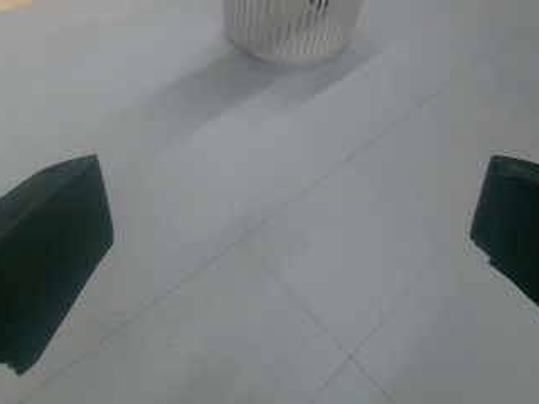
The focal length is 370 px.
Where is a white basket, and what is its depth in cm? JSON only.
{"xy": [288, 31], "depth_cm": 28.9}
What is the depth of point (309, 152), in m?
0.275
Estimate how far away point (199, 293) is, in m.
0.208
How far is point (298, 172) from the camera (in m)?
0.264
